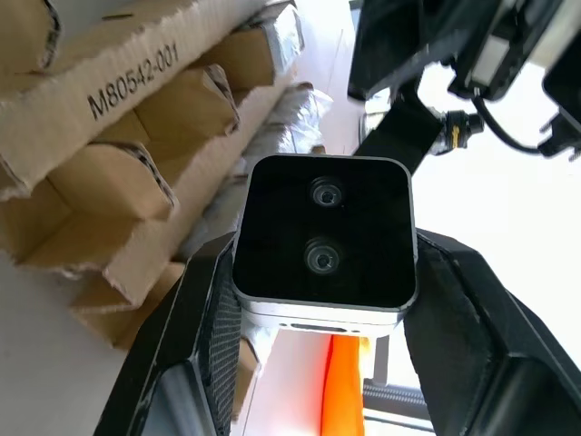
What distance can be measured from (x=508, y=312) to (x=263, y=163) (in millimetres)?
66

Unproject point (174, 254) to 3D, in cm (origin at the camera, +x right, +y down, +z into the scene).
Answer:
(-3.8, 1.3, 12.3)

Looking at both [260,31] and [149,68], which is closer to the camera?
[149,68]

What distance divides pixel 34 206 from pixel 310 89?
0.560 ft

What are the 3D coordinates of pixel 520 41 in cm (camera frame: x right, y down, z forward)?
(7.7, -5.7, 11.7)

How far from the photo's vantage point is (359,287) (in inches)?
3.21

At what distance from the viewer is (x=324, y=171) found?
98mm

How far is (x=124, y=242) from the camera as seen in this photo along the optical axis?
0.099m

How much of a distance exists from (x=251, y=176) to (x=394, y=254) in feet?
0.141

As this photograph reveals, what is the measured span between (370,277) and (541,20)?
0.336ft

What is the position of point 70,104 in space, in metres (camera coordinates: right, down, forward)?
(-0.050, -0.026, 0.083)

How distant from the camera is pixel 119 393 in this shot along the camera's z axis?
0.056 m

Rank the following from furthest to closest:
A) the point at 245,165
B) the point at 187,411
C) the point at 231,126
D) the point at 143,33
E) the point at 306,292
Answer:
the point at 245,165 → the point at 231,126 → the point at 143,33 → the point at 306,292 → the point at 187,411

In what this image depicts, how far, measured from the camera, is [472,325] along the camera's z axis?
6.1 centimetres

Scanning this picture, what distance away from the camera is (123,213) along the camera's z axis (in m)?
0.104

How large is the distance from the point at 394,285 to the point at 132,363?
5.5 centimetres

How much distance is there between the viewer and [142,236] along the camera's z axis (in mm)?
104

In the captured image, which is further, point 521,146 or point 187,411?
point 521,146

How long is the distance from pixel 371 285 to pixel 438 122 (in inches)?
4.49

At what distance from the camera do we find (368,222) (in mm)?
89

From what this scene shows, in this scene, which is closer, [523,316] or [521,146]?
[523,316]

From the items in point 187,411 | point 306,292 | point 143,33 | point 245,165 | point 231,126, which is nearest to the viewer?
point 187,411

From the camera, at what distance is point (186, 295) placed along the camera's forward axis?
0.070 meters
